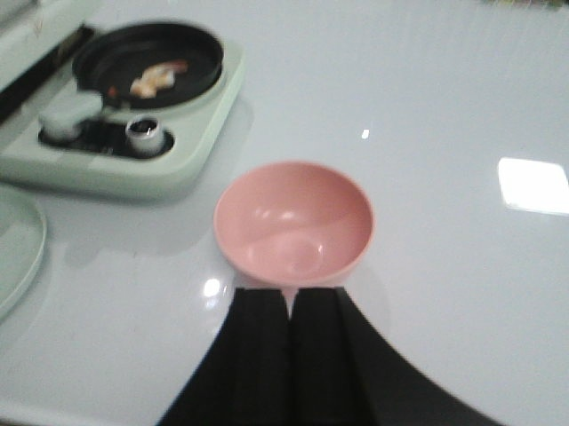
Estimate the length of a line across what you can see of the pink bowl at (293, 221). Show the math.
True size: about 13.1 cm
Edge pixels: (214, 224), (372, 224)
Size in the image = 372 - 214 = 158 px
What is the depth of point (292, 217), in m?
0.419
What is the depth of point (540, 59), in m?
0.671
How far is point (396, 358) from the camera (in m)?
0.080
